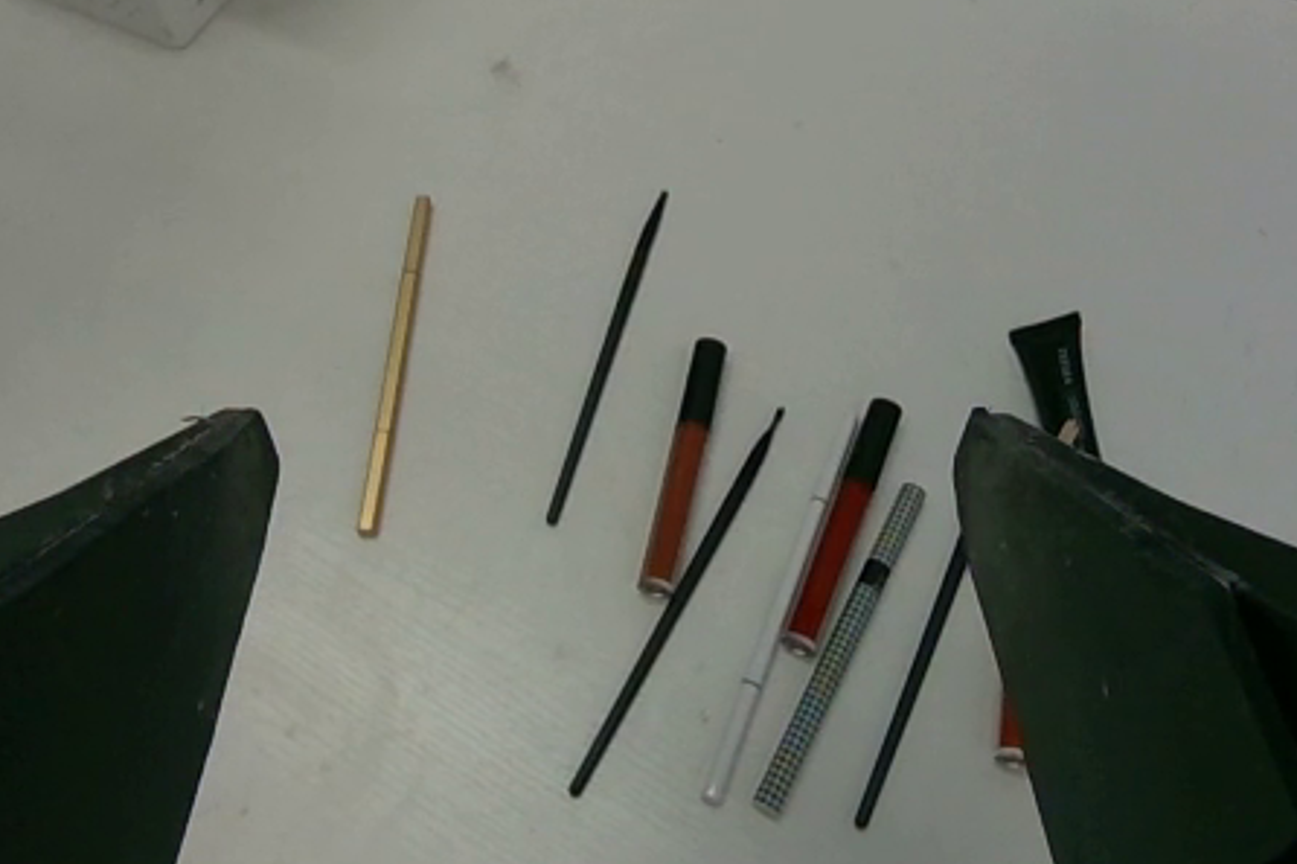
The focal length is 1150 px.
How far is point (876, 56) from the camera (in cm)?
55.6
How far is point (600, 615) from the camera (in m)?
0.402
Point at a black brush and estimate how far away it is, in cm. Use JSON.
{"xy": [609, 353], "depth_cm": 45.8}
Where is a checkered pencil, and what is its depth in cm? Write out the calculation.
Location: (844, 650)
Opposite edges: (765, 809), (915, 487)
Apparent size = sqrt((915 - 765)^2 + (809 - 487)^2) = 355 px
Physical size: about 12.6 cm
Depth = focal length * physical size / apparent size = 1150 * 12.6 / 355 = 40.8 cm
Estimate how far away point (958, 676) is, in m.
0.394
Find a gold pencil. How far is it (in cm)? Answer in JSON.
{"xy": [394, 370], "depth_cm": 44.8}
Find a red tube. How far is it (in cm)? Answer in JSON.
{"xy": [679, 469], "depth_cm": 42.3}
